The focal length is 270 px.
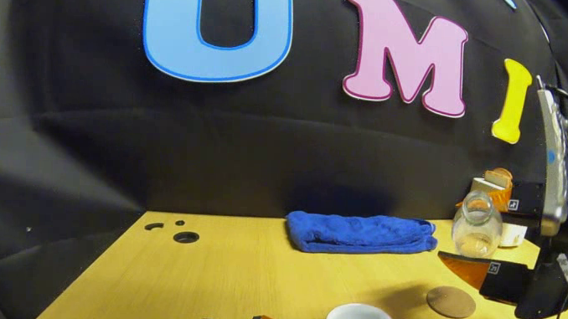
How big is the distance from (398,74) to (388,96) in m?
0.066

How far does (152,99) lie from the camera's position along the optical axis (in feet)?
1.655

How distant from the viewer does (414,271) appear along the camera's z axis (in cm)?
44.6

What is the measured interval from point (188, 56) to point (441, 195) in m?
0.763

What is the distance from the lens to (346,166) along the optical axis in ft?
2.080

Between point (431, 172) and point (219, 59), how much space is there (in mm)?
605

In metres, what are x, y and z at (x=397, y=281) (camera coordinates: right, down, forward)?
(0.217, 0.235, 0.413)

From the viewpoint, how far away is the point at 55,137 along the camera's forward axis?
47.0 cm

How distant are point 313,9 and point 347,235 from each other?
55.6 cm

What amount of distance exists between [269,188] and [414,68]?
0.488m

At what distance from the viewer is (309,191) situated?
654 mm

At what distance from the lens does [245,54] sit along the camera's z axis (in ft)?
1.625

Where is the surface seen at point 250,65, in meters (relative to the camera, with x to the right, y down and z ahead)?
(-0.057, -0.212, 0.506)

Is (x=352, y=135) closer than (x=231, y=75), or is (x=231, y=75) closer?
(x=231, y=75)

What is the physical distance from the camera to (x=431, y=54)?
0.538m

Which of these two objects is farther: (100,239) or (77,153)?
(100,239)

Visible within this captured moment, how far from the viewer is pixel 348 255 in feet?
1.701

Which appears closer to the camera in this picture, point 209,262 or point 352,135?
point 209,262

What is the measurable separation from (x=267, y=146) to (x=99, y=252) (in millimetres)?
530

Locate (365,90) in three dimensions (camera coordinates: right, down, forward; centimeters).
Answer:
(18.3, -17.4, 56.3)

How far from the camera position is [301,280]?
16.22 inches
